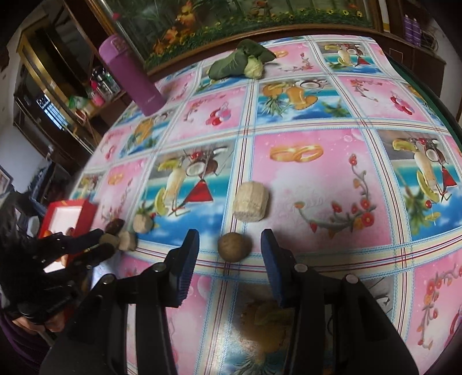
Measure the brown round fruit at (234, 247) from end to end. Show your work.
True span ≈ 2.7 cm
Opposite edges: (217, 247), (252, 247)
Span in the image = 252 − 217 = 35 px
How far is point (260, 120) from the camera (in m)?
0.210
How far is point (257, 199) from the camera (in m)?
0.131
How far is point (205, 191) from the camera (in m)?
0.180
